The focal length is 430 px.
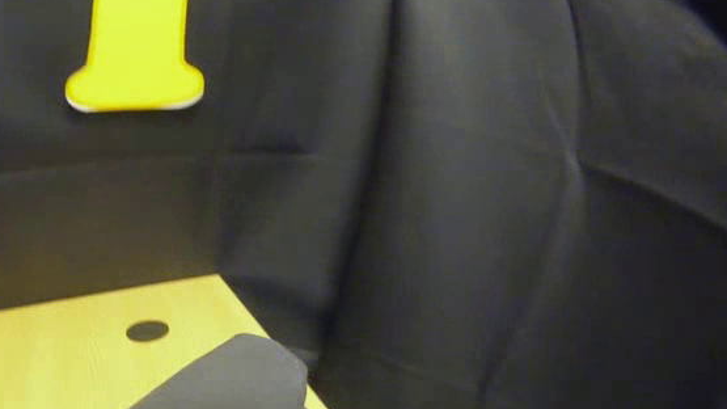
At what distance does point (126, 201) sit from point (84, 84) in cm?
18.4

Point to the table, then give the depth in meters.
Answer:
(36,359), 0.326 meters

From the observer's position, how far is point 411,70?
1.769ft

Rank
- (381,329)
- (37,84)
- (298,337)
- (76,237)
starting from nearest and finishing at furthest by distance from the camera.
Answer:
(37,84), (76,237), (381,329), (298,337)

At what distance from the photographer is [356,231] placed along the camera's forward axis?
0.620 meters

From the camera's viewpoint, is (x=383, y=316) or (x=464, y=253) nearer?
(x=464, y=253)

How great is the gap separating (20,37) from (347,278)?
0.563 metres

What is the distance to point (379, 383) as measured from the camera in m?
0.552

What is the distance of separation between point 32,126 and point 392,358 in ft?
1.846

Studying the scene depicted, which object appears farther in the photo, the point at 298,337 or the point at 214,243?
the point at 298,337

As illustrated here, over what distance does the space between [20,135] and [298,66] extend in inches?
13.94

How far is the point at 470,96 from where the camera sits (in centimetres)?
49.7

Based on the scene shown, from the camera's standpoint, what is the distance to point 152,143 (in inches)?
18.33

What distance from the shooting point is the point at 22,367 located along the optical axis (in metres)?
0.307

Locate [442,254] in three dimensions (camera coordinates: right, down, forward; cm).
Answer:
(9.8, 6.4, 51.7)

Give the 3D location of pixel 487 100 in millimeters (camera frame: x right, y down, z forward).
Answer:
(159, -147, 487)

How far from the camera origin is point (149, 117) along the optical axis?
17.72 inches

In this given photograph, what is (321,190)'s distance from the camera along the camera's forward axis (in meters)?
0.610
